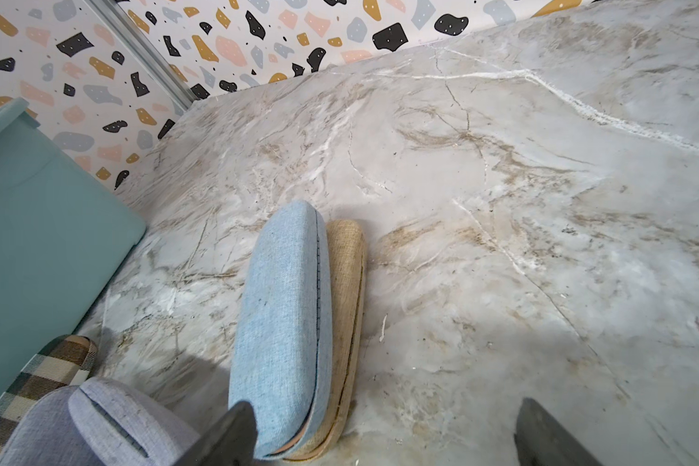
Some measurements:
Along where the gripper points, the separation between its tips and the light blue case at (280,319) is seven centimetres.
The TCP must translate sideways to align with the light blue case at (280,319), by six centimetres left.
